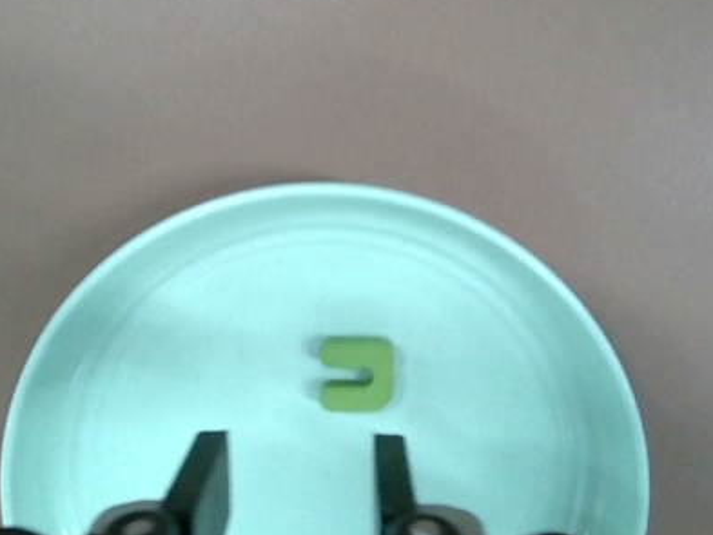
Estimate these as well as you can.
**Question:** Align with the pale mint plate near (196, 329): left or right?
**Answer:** Easy: left.

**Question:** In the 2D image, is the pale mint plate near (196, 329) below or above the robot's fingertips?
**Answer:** The pale mint plate near (196, 329) appears above the robot's fingertips in the 2D image.

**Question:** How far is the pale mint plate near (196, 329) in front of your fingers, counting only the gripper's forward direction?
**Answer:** Roughly 6.6 centimetres ahead of the tips.

